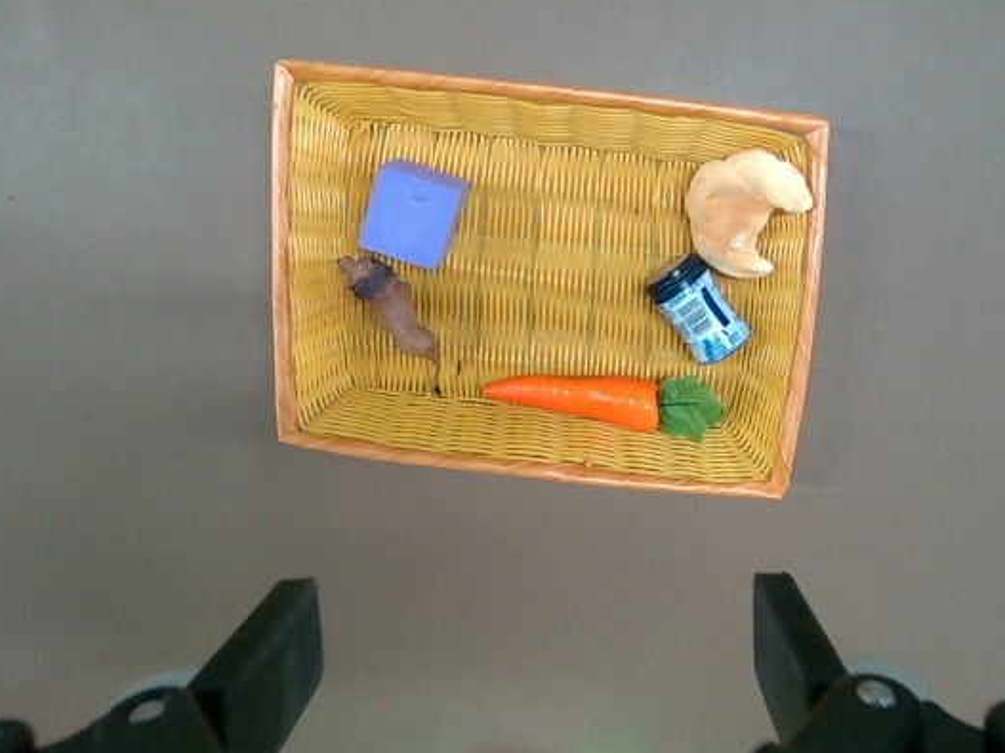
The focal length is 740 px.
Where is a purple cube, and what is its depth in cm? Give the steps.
Position in the image: (416, 201)
Edges: (371, 200), (454, 226)
Apparent size = sqrt((454 - 371)**2 + (226 - 200)**2) = 87 px
Physical size ~ 6.2 cm
Depth = focal length * physical size / apparent size = 740 * 6.2 / 87 = 52.7 cm
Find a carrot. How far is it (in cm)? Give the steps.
Position in the image: (624, 401)
Edges: (499, 381), (657, 407)
Apparent size = sqrt((657 - 499)**2 + (407 - 381)**2) = 160 px
Physical size ~ 12.8 cm
Depth = focal length * physical size / apparent size = 740 * 12.8 / 160 = 59.2 cm
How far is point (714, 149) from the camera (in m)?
0.549
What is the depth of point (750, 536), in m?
0.615
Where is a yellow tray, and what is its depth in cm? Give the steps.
Position in the image: (576, 172)
Edges: (273, 254), (814, 310)
Apparent size = sqrt((814 - 273)**2 + (310 - 254)**2) = 544 px
Physical size ~ 39.2 cm
Depth = focal length * physical size / apparent size = 740 * 39.2 / 544 = 53.3 cm
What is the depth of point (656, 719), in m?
0.642
